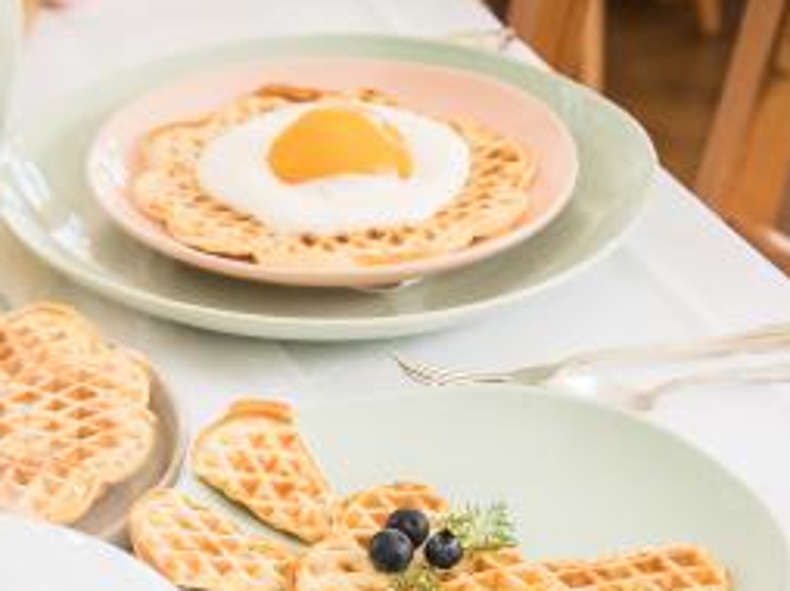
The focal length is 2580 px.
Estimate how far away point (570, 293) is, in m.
1.033
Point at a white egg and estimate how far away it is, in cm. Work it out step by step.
Location: (337, 191)
Edges: (197, 178), (468, 172)
Span in the image = √((468 − 197)² + (178 − 172)²) = 271 px
True span ≈ 10.9 cm
Depth = focal length × true span ÷ span in the image = 2580 × 10.9 ÷ 271 = 103.8 cm
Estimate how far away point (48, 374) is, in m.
0.928
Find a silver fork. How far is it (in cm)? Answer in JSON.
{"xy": [620, 356], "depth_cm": 97.8}
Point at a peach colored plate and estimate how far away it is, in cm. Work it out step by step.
Location: (337, 73)
Edges: (88, 160), (573, 147)
Span in the image = √((573 − 88)² + (160 − 147)²) = 485 px
True span ≈ 20.9 cm
Depth = focal length × true span ÷ span in the image = 2580 × 20.9 ÷ 485 = 111.2 cm
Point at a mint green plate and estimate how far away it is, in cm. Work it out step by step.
Location: (312, 309)
Edges: (7, 209), (642, 197)
Span in the image = √((642 − 7)² + (209 − 197)²) = 635 px
True span ≈ 25.6 cm
Depth = focal length × true span ÷ span in the image = 2580 × 25.6 ÷ 635 = 104.0 cm
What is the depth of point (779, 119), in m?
1.209
